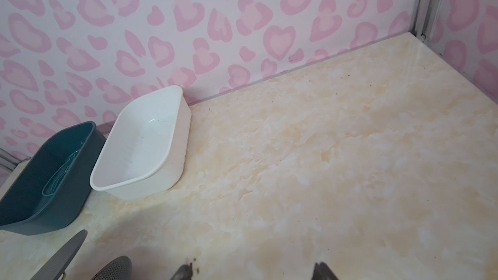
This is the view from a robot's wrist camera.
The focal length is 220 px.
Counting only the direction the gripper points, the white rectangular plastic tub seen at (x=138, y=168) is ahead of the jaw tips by 342 millimeters.
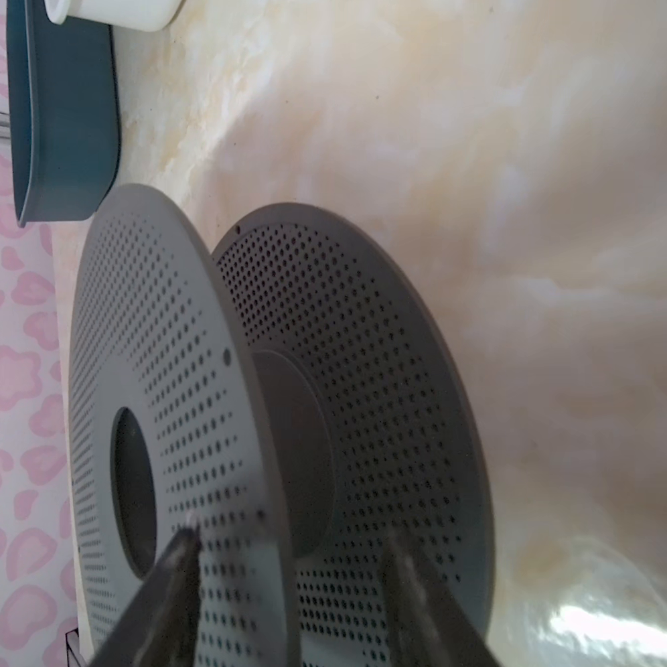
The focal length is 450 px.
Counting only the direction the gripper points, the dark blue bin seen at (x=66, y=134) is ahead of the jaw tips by 295 millimeters.
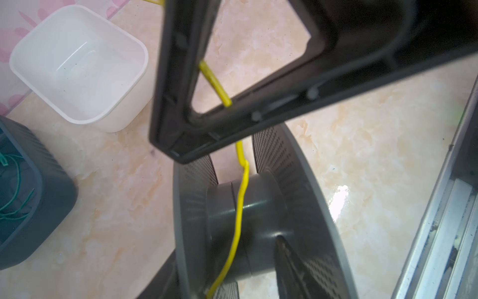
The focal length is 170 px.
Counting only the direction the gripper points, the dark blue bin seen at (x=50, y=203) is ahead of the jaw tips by 120 millimeters.
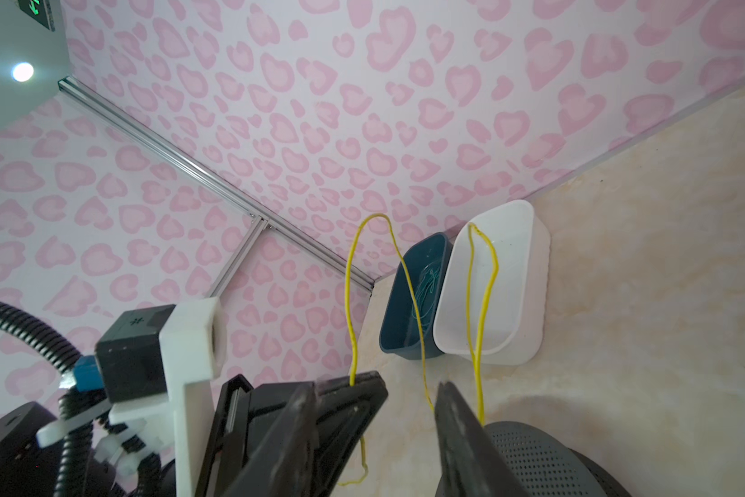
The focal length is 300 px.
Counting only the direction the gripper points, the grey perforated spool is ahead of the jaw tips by 83 millimeters.
